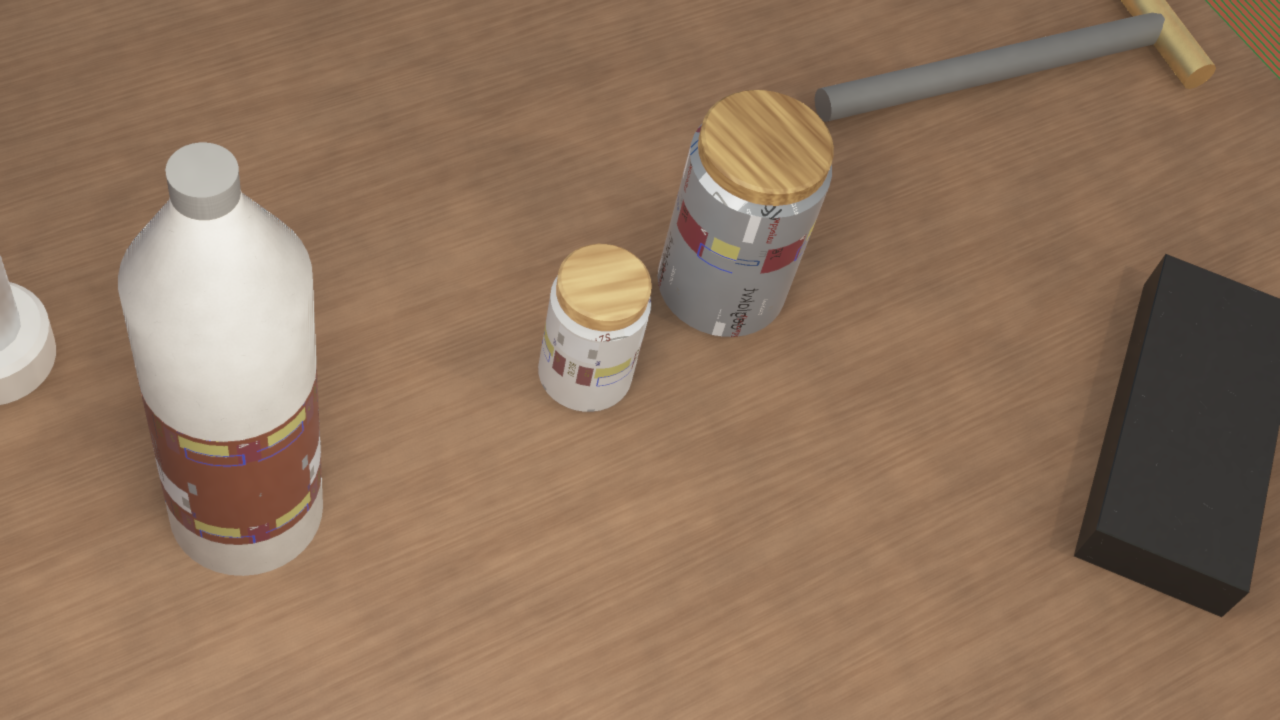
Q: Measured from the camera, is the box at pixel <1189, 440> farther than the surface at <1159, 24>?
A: No
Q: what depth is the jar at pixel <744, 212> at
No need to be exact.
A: The z-distance from the camera to the jar at pixel <744, 212> is 94 cm.
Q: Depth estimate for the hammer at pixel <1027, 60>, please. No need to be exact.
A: The distance between the lens and the hammer at pixel <1027, 60> is 120 cm.
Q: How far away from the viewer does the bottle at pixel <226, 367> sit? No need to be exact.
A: In this image, the depth of the bottle at pixel <226, 367> is roughly 73 cm.
